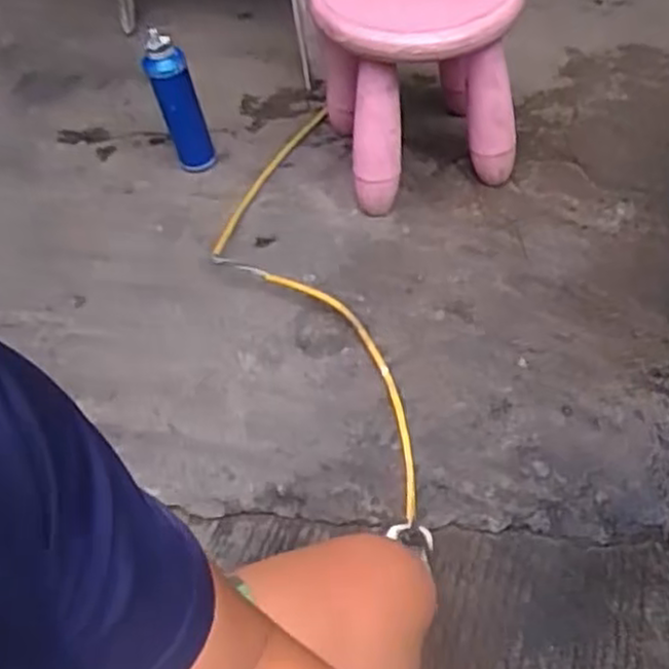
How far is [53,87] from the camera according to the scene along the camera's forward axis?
1.53 meters

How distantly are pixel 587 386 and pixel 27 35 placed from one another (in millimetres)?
1378

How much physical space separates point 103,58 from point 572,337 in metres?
1.10

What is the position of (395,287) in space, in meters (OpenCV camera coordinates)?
(0.089, -0.067, 1.102)

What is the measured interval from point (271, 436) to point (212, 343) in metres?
0.18

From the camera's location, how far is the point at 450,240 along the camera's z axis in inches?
44.86

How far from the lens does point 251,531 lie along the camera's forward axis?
101.8 cm

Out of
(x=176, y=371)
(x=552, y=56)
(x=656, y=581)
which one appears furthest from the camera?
(x=552, y=56)

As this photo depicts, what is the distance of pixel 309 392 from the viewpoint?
105.6 cm

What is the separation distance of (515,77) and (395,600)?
3.321ft

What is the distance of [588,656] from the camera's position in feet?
2.69

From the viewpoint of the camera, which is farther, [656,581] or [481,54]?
[481,54]

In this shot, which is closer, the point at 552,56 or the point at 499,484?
the point at 499,484

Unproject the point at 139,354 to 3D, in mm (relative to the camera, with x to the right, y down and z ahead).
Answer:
(-287, 30, 1160)

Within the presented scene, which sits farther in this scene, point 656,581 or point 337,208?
point 337,208

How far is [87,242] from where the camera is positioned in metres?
1.27

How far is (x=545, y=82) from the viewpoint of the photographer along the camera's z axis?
4.456 feet

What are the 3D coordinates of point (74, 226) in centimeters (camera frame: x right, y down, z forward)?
(-42.2, -17.5, 129.8)

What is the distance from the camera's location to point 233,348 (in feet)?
3.64

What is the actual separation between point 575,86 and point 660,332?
571 mm

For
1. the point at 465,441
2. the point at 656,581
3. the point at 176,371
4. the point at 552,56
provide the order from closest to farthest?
the point at 656,581 → the point at 465,441 → the point at 176,371 → the point at 552,56

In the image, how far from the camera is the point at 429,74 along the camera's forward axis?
4.583 feet

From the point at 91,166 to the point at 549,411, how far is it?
889mm
